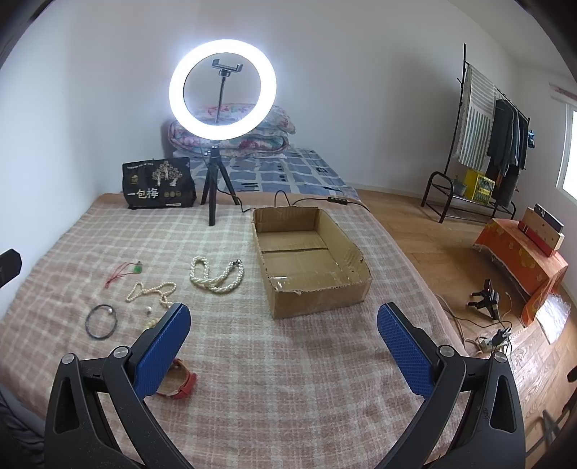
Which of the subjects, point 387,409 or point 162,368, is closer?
point 162,368

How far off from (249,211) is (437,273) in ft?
3.354

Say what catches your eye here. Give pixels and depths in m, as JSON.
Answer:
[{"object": "cardboard box", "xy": [310, 260], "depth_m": 0.452}]

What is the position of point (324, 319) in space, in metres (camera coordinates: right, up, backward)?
(0.064, -0.127, -0.335)

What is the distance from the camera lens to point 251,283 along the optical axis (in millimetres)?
387

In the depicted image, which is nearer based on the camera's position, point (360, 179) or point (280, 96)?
point (280, 96)

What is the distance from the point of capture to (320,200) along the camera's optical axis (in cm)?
72.7

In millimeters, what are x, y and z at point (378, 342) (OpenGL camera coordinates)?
(145, -157, -293)

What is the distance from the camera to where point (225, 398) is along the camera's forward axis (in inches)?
8.37

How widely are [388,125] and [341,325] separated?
1854 mm

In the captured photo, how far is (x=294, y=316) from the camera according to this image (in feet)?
1.084

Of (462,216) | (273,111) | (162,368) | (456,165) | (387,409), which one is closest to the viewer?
(162,368)

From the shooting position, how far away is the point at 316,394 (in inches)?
8.95

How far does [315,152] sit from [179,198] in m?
1.246

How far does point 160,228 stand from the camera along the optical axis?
502 millimetres

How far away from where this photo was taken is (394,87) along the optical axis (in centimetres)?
136.5

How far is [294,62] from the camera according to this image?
1.271m

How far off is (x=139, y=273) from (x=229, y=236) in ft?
0.727
